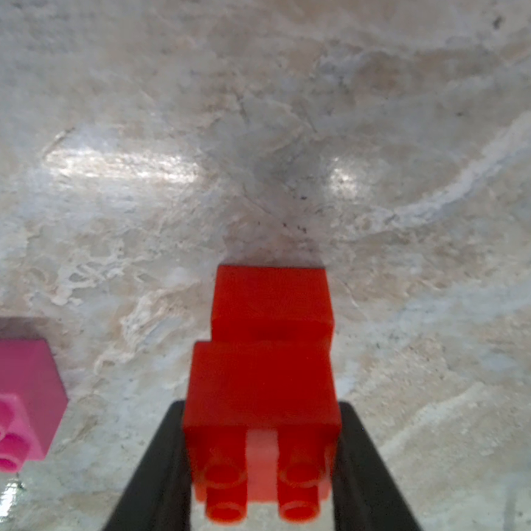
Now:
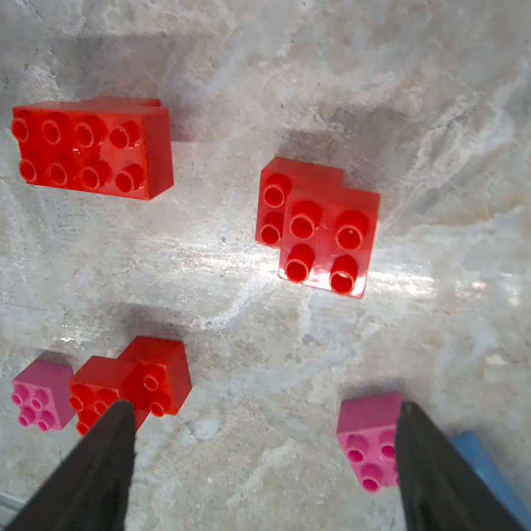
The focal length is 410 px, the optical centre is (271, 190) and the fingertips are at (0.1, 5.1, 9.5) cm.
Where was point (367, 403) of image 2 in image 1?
out of view
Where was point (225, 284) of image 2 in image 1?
[460, 133]
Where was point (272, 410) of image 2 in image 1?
[465, 348]
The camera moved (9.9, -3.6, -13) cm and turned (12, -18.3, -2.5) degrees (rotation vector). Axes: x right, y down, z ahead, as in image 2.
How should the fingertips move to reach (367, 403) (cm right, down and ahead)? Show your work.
Same point in image 1: out of view, so can't triangulate
Depth ≈ 20.1 cm
Right of the camera ≈ 4.7 cm
Down from the camera ≈ 9.8 cm
From the fingertips = (right, down, depth) − fingertips = (4.7, 9.8, 20.1) − (0.1, 5.1, 9.5) = (4.6, 4.7, 10.6) cm
Would the fingertips close on that exact spot? no
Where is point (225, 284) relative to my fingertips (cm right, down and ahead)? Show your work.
Same point in image 1: (460, 133)
Lens distortion: small
Corrected for the turn = (460, 133) rotated by (-12, 18.3, 2.5) degrees = (653, 230)
Parallax in x = 653 − 225 = 428 px
Pixels from centre = 653 − 271 = 382 px
Depth = (focal length × move right − pixels from centre × move ahead) / parallax = (410 × 9.9 − 382 × (-13)) / 428 = (4059 − (-4966)) / 428 = 9025 / 428 = 21.1 cm
Right of the camera ≈ -2.4 cm
Down from the camera ≈ 4.5 cm
From the fingertips = (right, down, depth) − fingertips = (-2.4, 4.5, 21.1) − (0.1, 5.1, 9.5) = (-2.5, -0.6, 11.6) cm
Would the fingertips close on that exact spot? no
